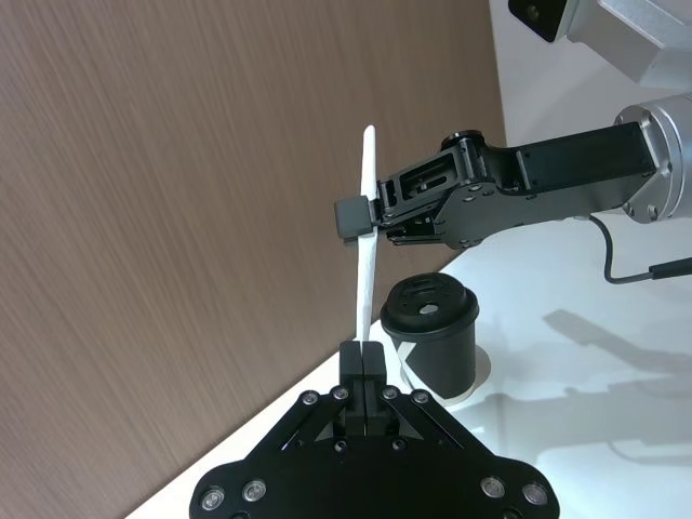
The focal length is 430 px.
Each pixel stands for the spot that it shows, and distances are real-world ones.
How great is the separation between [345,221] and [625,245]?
52.9 centimetres

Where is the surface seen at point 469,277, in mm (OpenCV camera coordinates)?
(181, 23, 617)

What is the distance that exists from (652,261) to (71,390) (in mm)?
651

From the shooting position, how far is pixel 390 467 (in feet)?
0.368

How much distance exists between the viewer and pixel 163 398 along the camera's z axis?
398 millimetres

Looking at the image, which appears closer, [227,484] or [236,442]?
[227,484]

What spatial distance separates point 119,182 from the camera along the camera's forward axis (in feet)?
1.140

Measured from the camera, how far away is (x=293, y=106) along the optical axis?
44.8cm

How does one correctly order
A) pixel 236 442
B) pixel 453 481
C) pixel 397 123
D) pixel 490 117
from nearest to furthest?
pixel 453 481 → pixel 236 442 → pixel 397 123 → pixel 490 117

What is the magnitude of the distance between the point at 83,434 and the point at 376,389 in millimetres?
322

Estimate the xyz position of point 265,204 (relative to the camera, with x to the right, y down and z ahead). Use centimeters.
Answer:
(-8.2, -5.9, 44.2)

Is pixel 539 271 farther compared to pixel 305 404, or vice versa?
pixel 539 271

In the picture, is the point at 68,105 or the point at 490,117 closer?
the point at 68,105

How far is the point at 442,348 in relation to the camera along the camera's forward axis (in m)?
0.366

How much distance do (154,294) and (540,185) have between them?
327 mm

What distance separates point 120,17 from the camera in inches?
13.02

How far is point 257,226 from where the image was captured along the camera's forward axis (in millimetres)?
440

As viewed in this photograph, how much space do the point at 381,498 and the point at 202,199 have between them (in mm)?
346

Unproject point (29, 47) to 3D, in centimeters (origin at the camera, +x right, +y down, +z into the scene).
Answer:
(-22.2, -15.1, 29.7)

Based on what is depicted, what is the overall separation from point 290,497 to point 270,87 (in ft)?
1.323

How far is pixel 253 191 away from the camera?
1.416ft

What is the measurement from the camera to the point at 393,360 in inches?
19.15

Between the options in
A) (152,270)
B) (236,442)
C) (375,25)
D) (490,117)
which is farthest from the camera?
(490,117)
